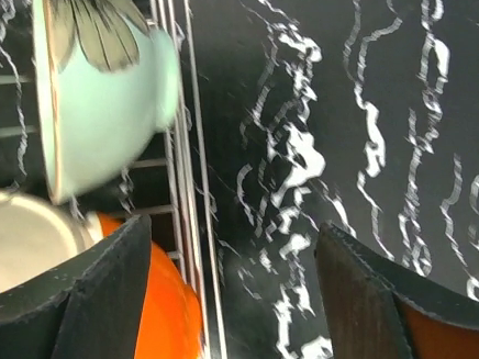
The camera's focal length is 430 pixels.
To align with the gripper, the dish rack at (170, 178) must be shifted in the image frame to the right.
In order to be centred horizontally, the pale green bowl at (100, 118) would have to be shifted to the right.
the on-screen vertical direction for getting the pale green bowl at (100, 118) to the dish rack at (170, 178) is down
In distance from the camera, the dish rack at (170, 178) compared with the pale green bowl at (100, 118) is farther.
